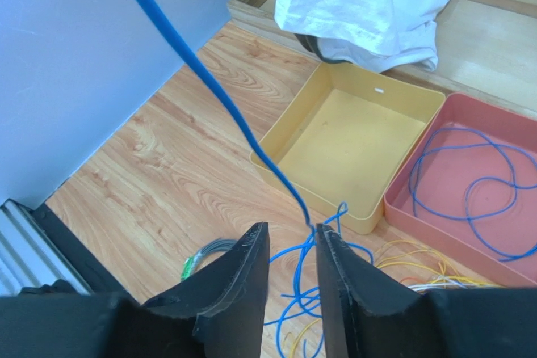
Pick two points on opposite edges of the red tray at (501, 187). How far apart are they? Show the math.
True size ≈ 19.3 cm
Edge pixels: (467, 266), (531, 119)
Size in pixels = √((531 − 467)² + (266 − 119)²) = 160 px
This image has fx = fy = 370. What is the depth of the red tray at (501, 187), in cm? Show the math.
Distance from the camera = focal length × true size / size in pixels = 370 × 19.3 / 160 = 44.6 cm
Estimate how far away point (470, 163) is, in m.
0.48
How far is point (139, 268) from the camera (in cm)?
51.3
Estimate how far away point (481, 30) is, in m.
0.57
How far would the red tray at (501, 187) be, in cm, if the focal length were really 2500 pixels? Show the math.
Distance from the camera = focal length × true size / size in pixels = 2500 × 19.3 / 160 = 301.6 cm
